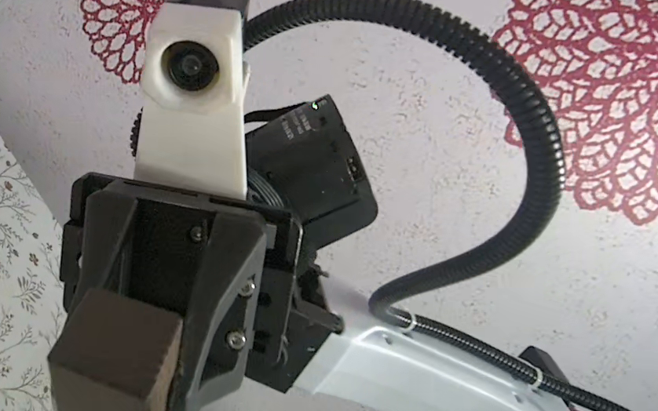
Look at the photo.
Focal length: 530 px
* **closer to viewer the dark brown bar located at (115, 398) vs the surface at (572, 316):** The dark brown bar located at (115, 398)
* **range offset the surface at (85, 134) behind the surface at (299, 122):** 433 mm
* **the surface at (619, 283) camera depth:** 842 mm
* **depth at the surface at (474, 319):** 851 mm
